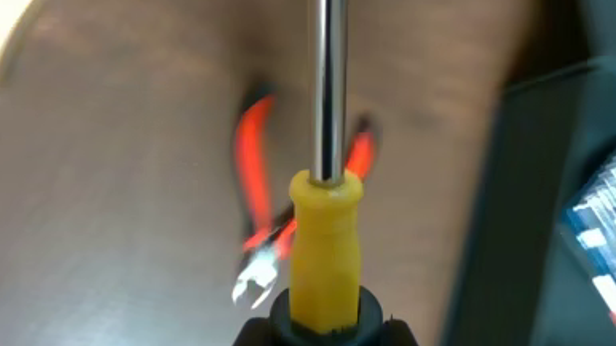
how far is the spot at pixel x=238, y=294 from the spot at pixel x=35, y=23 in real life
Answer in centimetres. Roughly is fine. Roughly 16 centimeters
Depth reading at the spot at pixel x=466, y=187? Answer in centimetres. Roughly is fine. Roughly 29 centimeters
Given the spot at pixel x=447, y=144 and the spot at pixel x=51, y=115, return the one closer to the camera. The spot at pixel x=51, y=115
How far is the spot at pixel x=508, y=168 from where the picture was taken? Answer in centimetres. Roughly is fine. Roughly 26 centimeters
